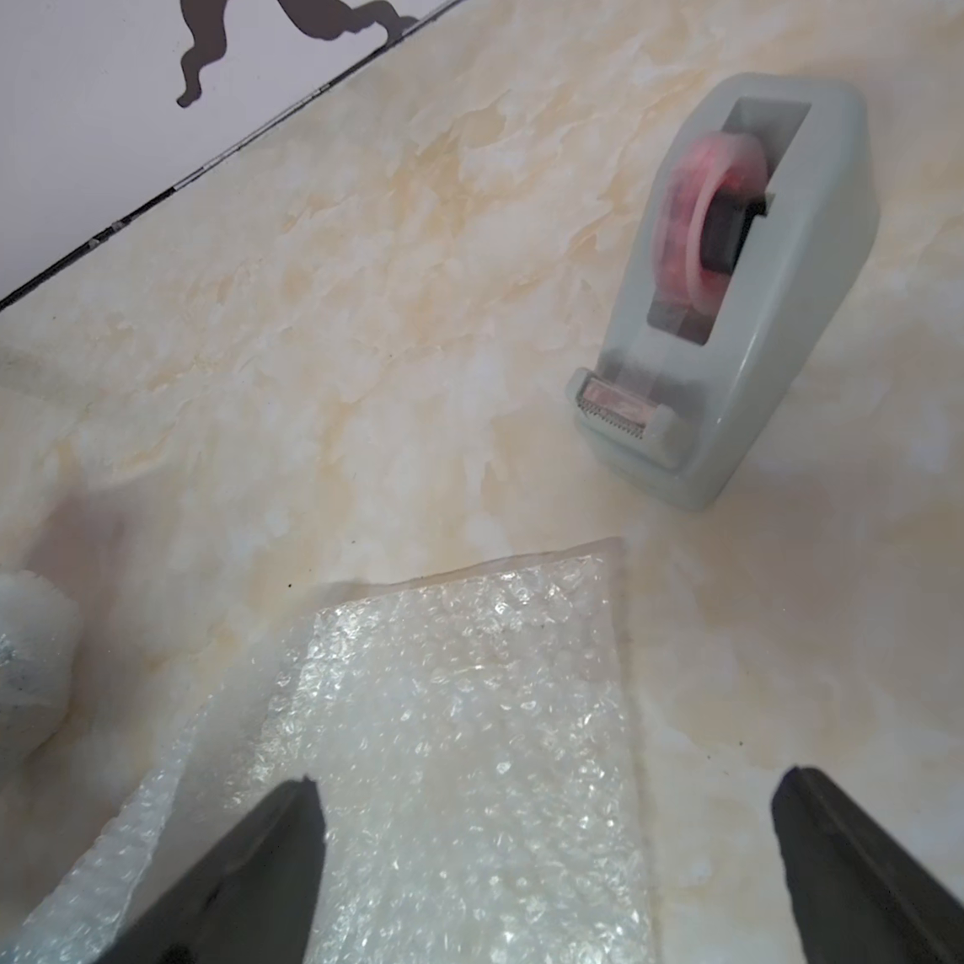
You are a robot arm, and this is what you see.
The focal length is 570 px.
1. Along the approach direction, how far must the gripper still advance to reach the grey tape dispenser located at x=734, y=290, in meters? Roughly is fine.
0.11
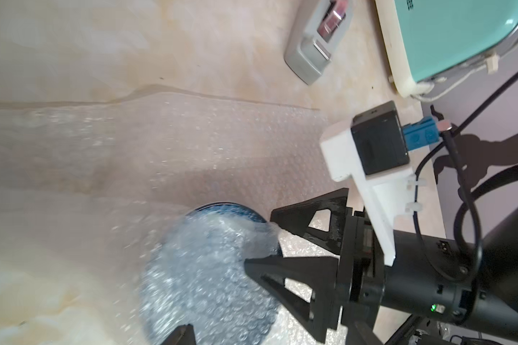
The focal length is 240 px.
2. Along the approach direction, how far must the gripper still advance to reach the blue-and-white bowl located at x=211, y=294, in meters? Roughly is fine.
0.07
